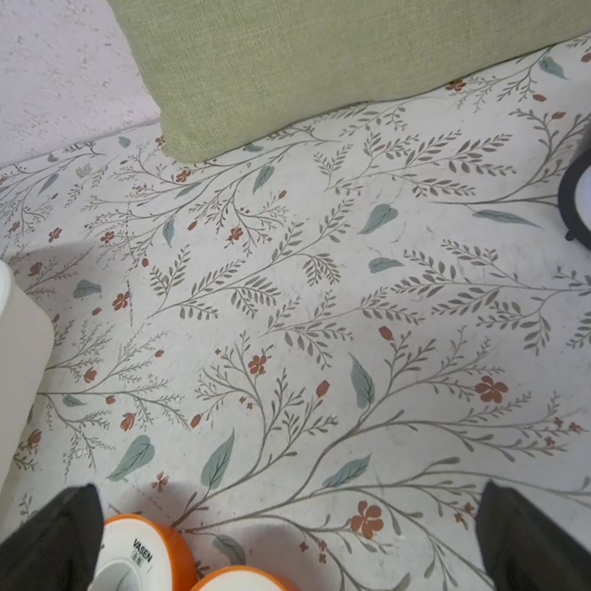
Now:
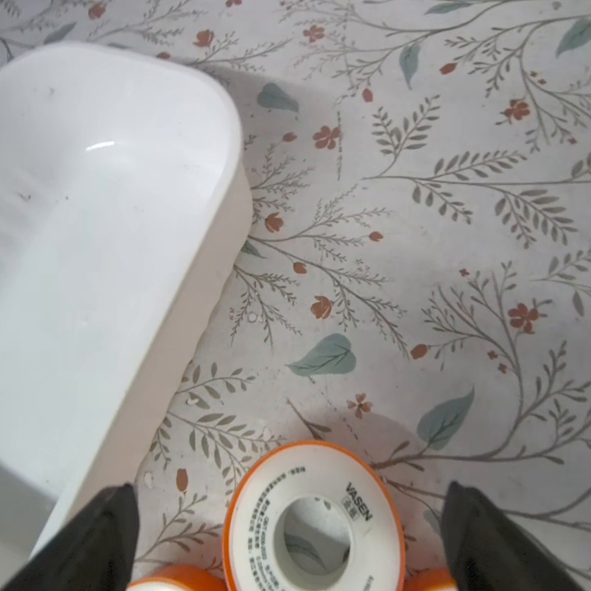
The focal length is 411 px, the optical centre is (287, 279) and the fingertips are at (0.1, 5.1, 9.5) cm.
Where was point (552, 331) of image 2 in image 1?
[276, 365]
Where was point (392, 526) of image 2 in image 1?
[166, 556]
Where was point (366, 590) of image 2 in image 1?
out of view
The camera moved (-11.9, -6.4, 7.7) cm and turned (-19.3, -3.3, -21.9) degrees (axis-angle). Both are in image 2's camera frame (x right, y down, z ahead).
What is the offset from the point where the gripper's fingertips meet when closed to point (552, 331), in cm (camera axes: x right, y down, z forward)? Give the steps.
Match in image 1: (276, 365)
Lens distortion: small
Without the rotation = (276, 365) rotated by (19.3, 3.3, 21.9) degrees = (295, 223)
Shift in x = 295 - 552 = -257 px
Pixels from centre = 295 - 287 = 8 px
Depth = (focal length × move right - pixels from centre × move ahead) / shift = (411 × (-11.9) - 8 × 7.7) / (-257) = (-4890.9 - 61.6) / (-257) = -4952.5 / (-257) = 19.3 cm
Right of the camera ≈ 12.5 cm
Down from the camera ≈ 2.3 cm
Offset = (right, down, depth) - fingertips = (12.5, 2.3, 19.3) - (0.1, 5.1, 9.5) = (12.4, -2.8, 9.8) cm
Between the fingers? no
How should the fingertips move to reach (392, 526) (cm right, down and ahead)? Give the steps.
Match in image 1: (166, 556)
Lens distortion: small
Without the rotation = (166, 556) rotated by (19.3, 3.3, 21.9) degrees = (148, 338)
Shift in x = 148 - 392 = -244 px
Pixels from centre = 148 - 287 = -139 px
Depth = (focal length × move right - pixels from centre × move ahead) / shift = (411 × (-11.9) - (-139) × 7.7) / (-244) = (-4890.9 - (-1070.3)) / (-244) = -3820.6 / (-244) = 15.7 cm
Right of the camera ≈ 4.0 cm
Down from the camera ≈ 8.8 cm
Offset = (right, down, depth) - fingertips = (4.0, 8.8, 15.7) - (0.1, 5.1, 9.5) = (3.9, 3.7, 6.2) cm
Between the fingers? no
